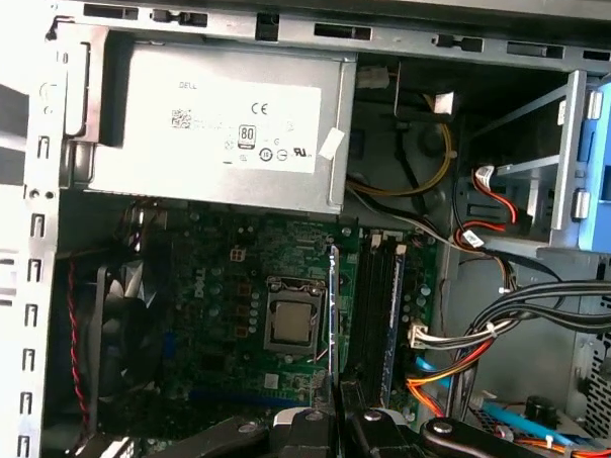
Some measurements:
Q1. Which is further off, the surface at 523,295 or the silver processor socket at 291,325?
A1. The silver processor socket at 291,325 lies farther out.

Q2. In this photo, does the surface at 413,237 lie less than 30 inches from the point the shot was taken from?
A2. Yes.

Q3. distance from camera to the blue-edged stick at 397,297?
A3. Maybe 328 millimeters.

